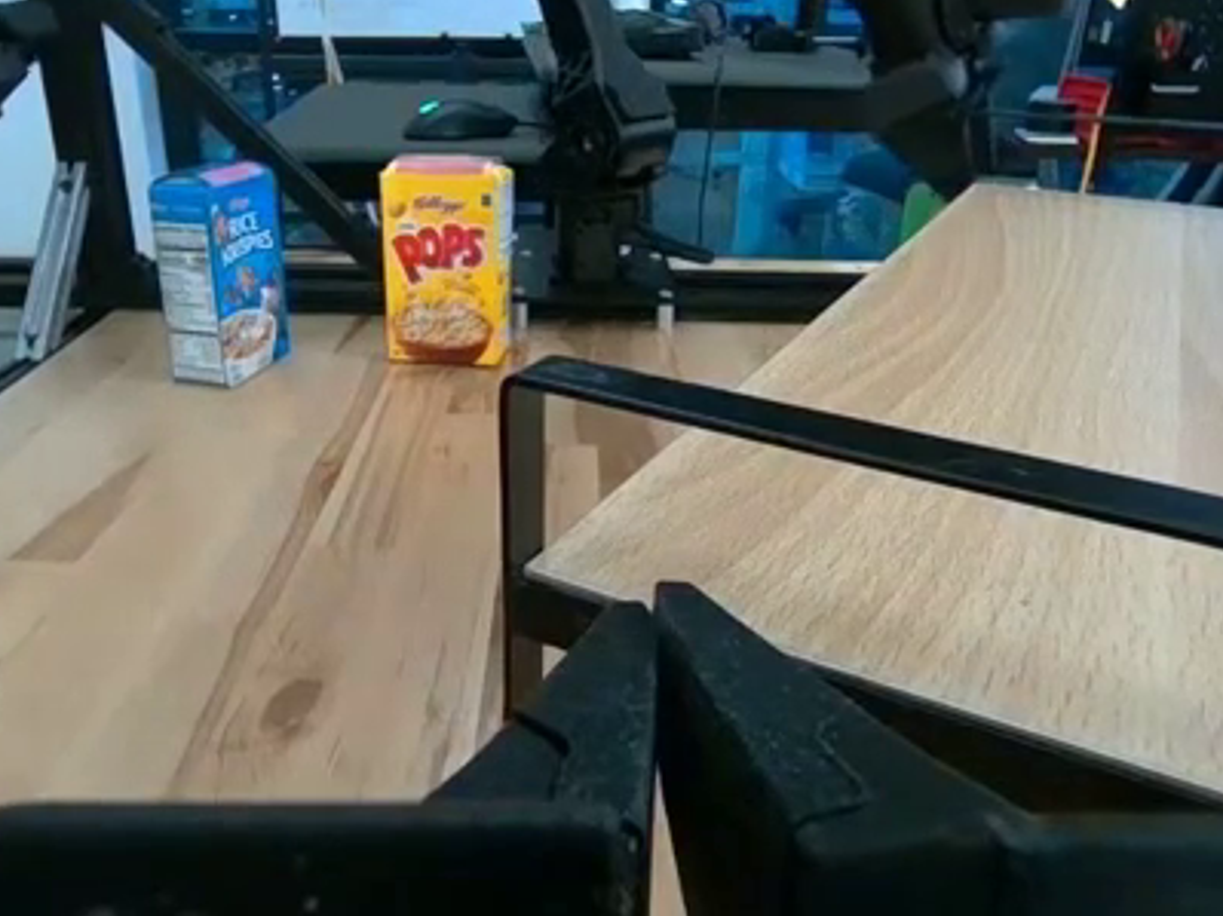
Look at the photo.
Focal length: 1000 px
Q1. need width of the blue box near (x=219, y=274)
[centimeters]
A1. 7.8 centimeters

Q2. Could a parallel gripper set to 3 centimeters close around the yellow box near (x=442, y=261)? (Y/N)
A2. N

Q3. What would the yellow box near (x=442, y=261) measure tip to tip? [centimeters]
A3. 12.7 centimeters

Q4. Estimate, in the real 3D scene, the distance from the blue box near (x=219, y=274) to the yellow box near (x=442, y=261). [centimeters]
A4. 13.4 centimeters

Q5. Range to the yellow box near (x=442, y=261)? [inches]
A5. 24.5 inches

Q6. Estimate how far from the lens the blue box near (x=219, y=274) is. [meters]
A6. 0.580 meters

